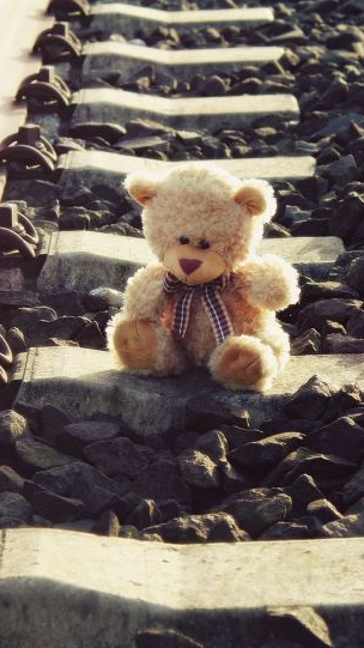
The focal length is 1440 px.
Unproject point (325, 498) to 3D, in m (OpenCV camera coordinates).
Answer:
(0.26, 0.32, 2.68)

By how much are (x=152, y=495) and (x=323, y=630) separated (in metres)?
0.63

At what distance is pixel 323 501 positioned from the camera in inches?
104

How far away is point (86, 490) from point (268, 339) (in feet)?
2.16

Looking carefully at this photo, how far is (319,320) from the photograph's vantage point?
140 inches

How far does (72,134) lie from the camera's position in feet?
16.8

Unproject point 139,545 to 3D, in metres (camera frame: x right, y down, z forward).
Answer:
(-0.07, 0.37, 2.44)

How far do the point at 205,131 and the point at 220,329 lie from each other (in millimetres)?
2432

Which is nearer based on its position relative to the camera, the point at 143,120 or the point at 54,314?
the point at 54,314

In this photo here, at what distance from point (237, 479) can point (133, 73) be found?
369 cm

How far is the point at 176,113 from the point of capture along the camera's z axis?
555 centimetres

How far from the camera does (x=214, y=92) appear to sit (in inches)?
233

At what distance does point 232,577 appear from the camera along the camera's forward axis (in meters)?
2.34

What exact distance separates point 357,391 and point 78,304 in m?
0.90

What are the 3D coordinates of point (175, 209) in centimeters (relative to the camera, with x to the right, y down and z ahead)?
(-1, -25, 314)

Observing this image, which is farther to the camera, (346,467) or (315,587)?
(346,467)

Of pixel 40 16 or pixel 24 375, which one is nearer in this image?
pixel 24 375

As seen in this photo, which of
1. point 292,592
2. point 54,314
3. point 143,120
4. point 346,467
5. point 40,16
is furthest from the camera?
point 40,16

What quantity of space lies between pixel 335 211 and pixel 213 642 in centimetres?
224

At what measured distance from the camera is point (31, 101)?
526 centimetres

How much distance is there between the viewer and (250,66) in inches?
245

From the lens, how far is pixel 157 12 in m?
7.20

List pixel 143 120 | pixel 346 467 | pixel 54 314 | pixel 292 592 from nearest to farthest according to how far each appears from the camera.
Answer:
pixel 292 592 → pixel 346 467 → pixel 54 314 → pixel 143 120
